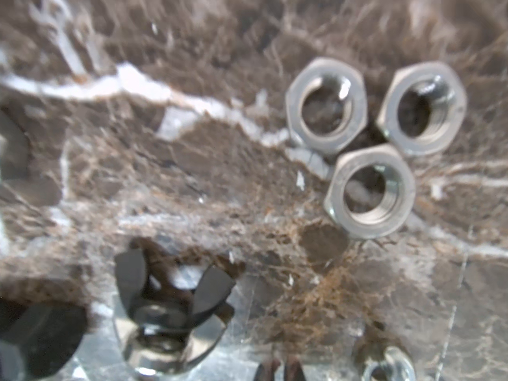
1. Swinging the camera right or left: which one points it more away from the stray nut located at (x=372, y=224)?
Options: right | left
left
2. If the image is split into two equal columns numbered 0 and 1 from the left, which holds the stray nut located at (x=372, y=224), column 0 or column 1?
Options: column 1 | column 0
column 1
